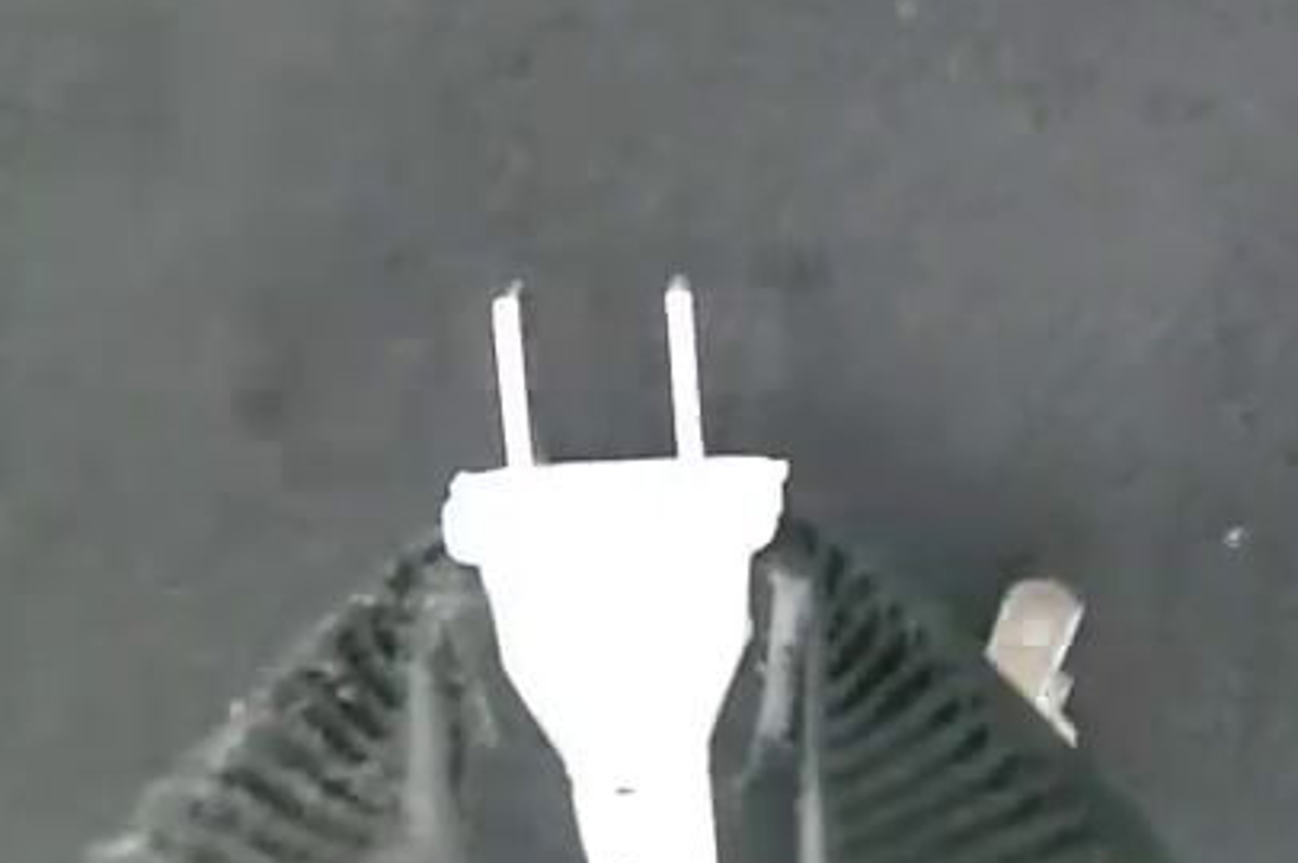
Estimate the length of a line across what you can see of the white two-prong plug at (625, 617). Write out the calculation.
True size ≈ 2.1 cm
Endpoints: (484, 597), (750, 636)
Size in pixels = √((750 - 484)² + (636 - 597)²) = 269 px
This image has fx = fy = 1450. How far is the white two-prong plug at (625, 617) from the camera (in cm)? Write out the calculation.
Depth = focal length × true size / size in pixels = 1450 × 2.1 / 269 = 11.3 cm
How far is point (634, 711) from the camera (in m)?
0.116
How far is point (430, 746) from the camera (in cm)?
9.9
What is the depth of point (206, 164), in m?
0.125
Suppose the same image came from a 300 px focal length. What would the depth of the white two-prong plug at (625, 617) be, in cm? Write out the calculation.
Depth = focal length × true size / size in pixels = 300 × 2.1 / 269 = 2.3 cm
